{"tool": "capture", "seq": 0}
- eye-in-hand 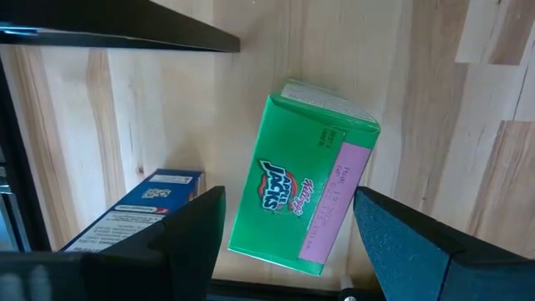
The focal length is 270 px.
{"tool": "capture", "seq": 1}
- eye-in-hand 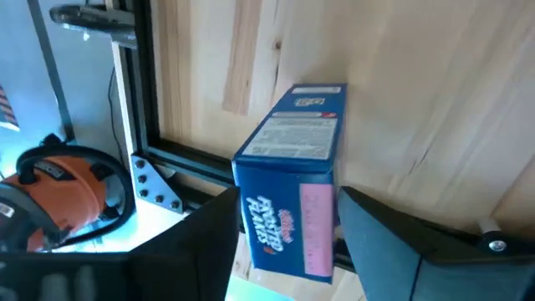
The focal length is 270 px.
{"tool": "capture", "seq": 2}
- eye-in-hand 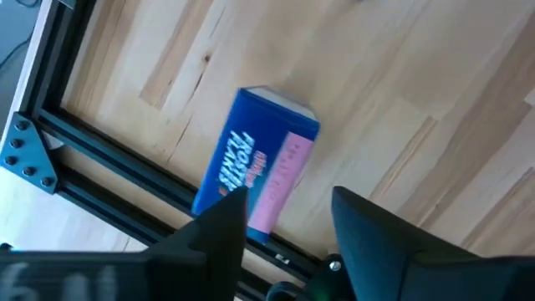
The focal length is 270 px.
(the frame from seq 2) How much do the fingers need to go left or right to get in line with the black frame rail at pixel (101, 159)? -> Left: 17.2 cm
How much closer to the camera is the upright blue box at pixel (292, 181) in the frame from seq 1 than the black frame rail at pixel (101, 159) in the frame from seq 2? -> 14.8 cm
